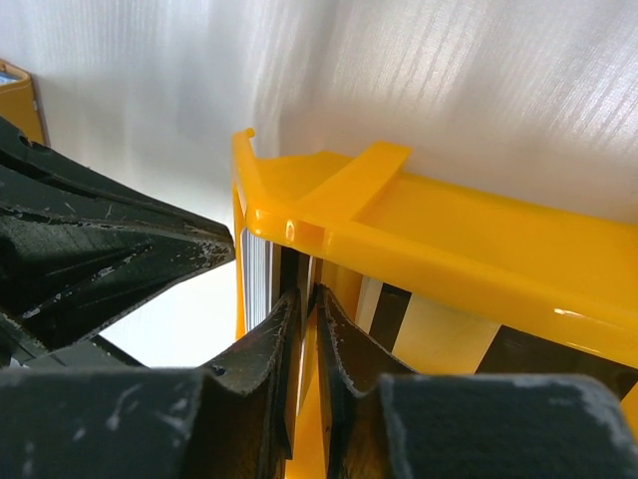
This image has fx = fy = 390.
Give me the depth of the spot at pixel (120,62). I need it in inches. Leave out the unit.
7.4

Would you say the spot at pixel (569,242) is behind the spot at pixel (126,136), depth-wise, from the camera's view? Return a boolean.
false

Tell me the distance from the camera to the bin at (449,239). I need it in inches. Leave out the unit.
3.9

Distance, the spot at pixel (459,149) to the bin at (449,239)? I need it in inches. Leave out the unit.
2.2

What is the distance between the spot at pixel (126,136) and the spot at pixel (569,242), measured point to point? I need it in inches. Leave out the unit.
8.2

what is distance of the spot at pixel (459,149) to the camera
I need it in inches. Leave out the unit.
5.6

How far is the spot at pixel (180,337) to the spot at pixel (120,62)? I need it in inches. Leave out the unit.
7.0

